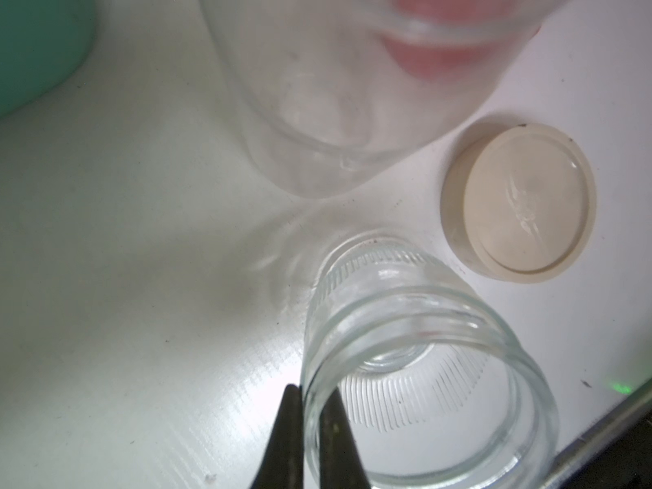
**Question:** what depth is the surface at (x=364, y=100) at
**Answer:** Roughly 0.146 metres.

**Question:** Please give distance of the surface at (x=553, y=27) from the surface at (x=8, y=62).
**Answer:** Roughly 0.268 metres.

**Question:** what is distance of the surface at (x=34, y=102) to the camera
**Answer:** Roughly 0.121 metres.

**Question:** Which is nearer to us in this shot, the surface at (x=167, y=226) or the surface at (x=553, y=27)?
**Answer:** The surface at (x=167, y=226).

